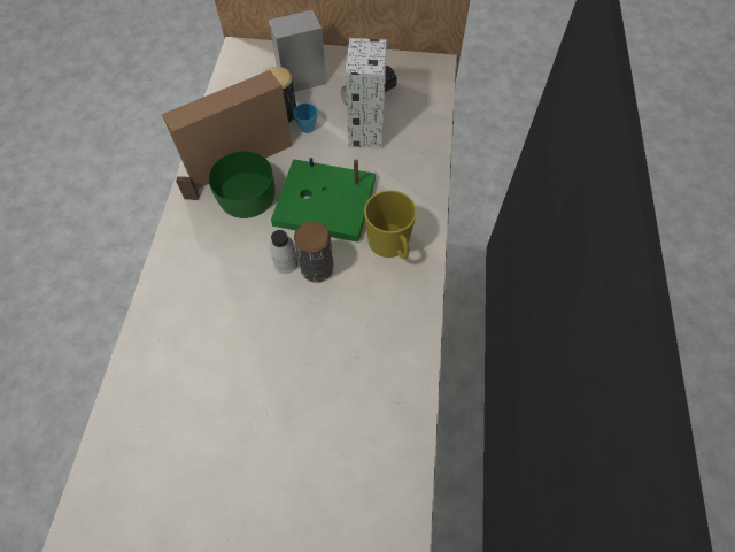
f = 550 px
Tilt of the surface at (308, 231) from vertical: 90°
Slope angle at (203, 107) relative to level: 0°
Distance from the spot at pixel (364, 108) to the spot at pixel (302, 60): 23.9 cm
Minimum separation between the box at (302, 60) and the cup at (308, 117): 9.4 cm
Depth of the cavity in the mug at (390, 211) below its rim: 9.9 cm
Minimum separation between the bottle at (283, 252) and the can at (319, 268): 0.8 cm
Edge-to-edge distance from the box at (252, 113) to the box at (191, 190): 1.6 cm
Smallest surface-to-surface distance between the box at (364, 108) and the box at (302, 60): 12.1 cm
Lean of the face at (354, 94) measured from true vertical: 0°
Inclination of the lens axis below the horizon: 61°
